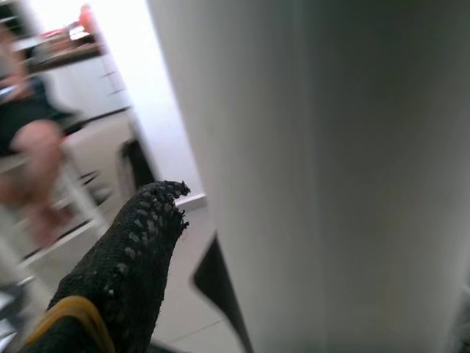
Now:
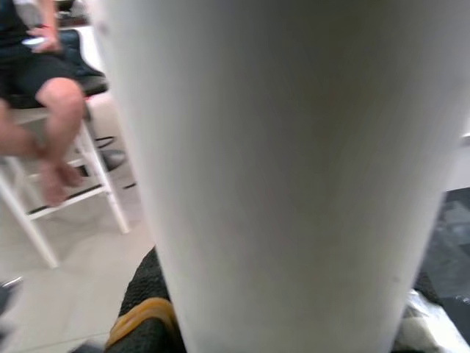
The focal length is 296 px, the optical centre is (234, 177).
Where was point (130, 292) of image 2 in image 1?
on the gripper
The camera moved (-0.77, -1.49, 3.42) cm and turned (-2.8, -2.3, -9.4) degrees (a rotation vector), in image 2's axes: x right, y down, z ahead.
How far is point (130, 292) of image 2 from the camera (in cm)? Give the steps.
In image 1: it moves with the camera, so can't triangulate
Estimated depth ≈ 7.2 cm
